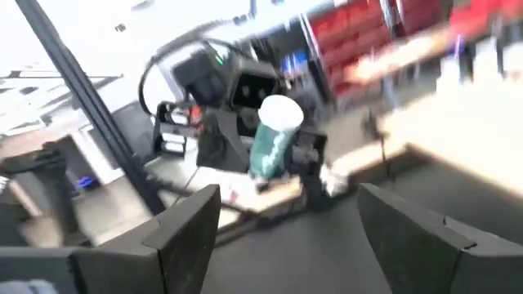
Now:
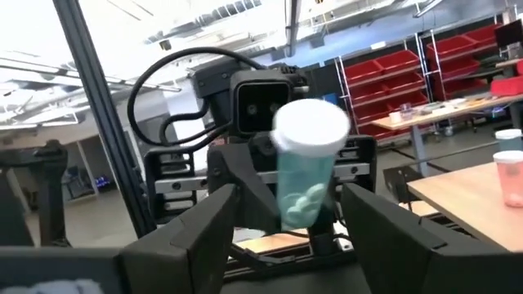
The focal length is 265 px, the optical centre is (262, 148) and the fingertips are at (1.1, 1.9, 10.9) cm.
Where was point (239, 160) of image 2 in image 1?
[227, 124]
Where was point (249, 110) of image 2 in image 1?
[243, 89]
